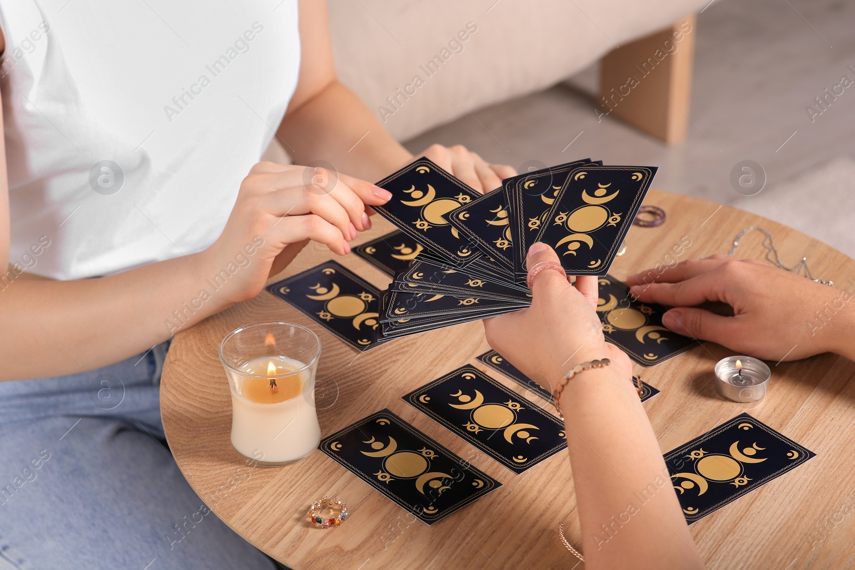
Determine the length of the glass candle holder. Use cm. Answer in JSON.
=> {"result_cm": 8.2}
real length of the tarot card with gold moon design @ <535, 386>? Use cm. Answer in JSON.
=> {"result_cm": 11.6}
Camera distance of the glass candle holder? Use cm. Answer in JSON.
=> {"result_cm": 69.3}
